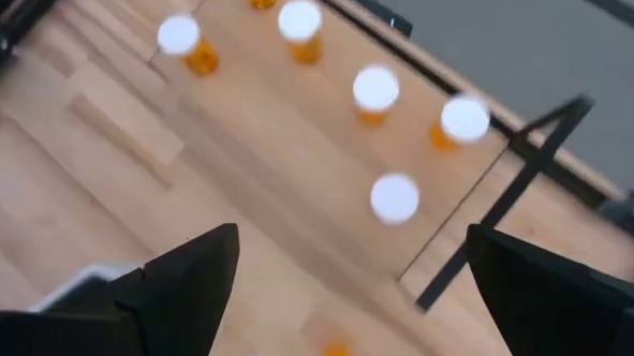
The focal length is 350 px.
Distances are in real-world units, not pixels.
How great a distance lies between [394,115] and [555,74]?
110.6 centimetres

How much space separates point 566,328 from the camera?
0.067m

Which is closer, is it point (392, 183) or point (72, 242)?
point (392, 183)

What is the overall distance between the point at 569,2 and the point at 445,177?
1.282 meters

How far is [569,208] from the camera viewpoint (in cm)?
41.7

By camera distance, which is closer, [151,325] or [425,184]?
[151,325]

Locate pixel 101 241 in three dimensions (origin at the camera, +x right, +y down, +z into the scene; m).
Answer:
(-0.287, 0.085, 0.462)

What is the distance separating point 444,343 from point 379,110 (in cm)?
28.5

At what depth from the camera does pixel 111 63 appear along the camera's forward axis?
1.635ft

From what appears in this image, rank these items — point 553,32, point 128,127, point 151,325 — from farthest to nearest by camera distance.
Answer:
point 553,32 → point 128,127 → point 151,325

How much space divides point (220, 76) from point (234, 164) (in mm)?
113

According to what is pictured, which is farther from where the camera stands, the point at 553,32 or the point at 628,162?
the point at 553,32

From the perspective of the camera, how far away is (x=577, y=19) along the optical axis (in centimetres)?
119.5

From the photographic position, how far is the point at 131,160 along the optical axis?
18.68 inches

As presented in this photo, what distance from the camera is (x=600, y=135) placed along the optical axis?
1132mm

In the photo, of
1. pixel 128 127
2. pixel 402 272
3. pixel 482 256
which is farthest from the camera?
pixel 128 127

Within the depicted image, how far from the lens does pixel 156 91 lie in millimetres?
486

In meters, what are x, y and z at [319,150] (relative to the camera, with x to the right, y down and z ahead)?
(0.003, -0.032, 0.407)

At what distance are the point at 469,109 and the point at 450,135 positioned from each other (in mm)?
31

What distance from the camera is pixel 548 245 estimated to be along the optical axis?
0.413 metres

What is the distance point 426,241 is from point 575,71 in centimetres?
119.3

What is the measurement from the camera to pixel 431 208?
38.5 centimetres

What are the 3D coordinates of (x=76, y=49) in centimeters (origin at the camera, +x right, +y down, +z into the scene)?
(-35.1, -18.7, 50.7)
